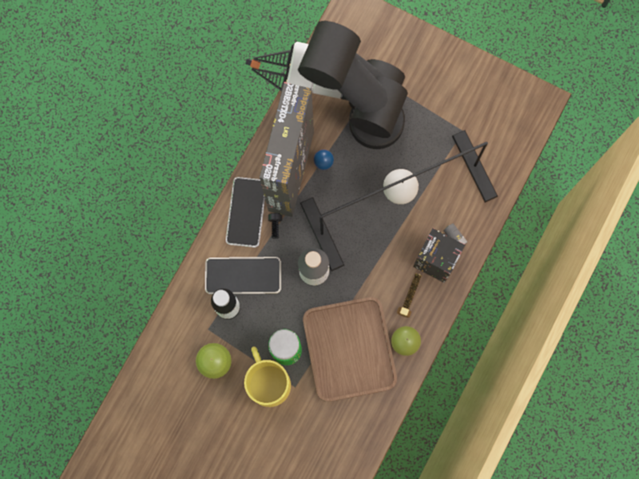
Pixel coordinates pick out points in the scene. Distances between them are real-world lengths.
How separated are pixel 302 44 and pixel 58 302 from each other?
4.024 ft

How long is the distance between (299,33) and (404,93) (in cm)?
109.1

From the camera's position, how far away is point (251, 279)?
7.449 feet

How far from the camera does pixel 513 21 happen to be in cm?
323.0

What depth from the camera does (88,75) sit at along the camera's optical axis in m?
3.21

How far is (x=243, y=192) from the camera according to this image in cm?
230.6

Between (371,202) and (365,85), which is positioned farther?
(371,202)

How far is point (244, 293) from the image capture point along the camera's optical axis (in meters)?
2.27

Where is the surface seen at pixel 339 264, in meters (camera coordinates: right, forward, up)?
(0.042, 2.271, -0.052)

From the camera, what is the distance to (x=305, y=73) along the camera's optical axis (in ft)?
6.73

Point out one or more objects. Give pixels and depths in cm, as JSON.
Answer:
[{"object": "bolt", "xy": [275, 223], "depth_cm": 227.8}]

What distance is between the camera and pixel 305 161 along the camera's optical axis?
2297 millimetres

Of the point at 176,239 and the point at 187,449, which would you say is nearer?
the point at 187,449

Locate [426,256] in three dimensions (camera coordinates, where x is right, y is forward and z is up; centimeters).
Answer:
(21.1, 216.2, -3.4)

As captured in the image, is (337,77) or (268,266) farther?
(268,266)

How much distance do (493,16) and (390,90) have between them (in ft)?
3.83

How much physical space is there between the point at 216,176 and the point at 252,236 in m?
0.89

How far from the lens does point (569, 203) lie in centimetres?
281.6
